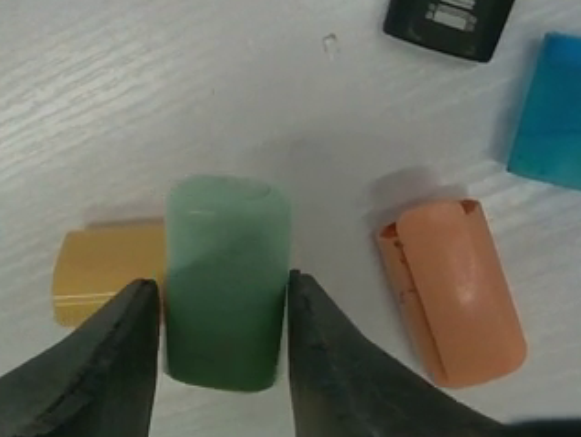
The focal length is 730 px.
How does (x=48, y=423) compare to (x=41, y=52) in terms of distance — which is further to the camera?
(x=41, y=52)

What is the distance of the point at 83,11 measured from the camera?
16.3cm

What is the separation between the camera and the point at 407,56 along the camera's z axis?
16.2 cm

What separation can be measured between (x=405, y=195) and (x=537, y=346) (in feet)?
0.158

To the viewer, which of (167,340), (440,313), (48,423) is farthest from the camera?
(440,313)

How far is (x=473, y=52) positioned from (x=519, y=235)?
0.147 ft

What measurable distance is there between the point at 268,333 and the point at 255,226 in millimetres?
22

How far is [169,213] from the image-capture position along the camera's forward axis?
126 millimetres

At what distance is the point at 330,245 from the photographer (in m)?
0.172

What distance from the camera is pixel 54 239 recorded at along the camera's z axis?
175mm

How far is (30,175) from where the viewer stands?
0.563 ft

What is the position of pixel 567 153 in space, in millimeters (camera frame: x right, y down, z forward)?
(58, -14, 154)

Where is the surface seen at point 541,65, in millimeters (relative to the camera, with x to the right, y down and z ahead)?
(53, -32, 154)

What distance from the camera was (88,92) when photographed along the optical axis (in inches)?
6.56

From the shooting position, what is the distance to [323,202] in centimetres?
17.0

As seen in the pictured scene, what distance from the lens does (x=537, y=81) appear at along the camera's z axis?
0.155 m

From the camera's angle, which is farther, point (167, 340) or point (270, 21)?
point (270, 21)

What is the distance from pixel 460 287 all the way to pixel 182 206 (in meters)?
0.066

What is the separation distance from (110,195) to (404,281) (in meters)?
0.071

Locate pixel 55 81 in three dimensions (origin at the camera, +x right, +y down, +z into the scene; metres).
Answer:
(-0.055, -0.032, 0.166)

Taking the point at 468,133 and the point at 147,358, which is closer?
the point at 147,358

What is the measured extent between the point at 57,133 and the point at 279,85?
0.177ft

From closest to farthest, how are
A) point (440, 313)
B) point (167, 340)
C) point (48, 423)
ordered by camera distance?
point (48, 423)
point (167, 340)
point (440, 313)
